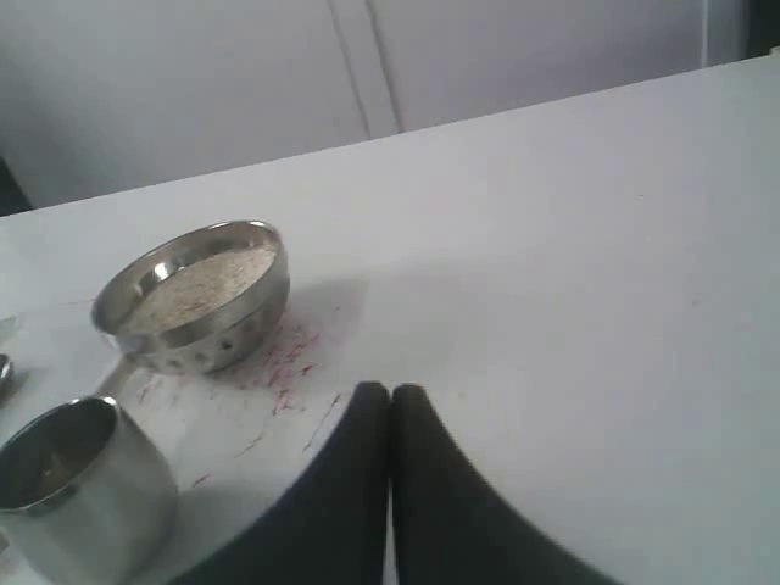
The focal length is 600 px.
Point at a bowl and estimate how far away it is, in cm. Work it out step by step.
Location: (209, 335)
Endpoints: (116, 344), (286, 259)
Size in pixels = √((286 - 116)² + (344 - 259)²) = 190 px
Actual size ≈ 12.5 cm
Distance = focal length · actual size / size in pixels = 600 · 12.5 / 190 = 39.5 cm
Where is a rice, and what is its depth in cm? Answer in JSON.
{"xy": [201, 287], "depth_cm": 44.8}
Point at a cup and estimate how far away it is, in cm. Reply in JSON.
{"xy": [99, 500], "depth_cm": 27.9}
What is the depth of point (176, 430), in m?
0.40
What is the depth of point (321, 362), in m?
0.42
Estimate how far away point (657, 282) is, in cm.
38.6
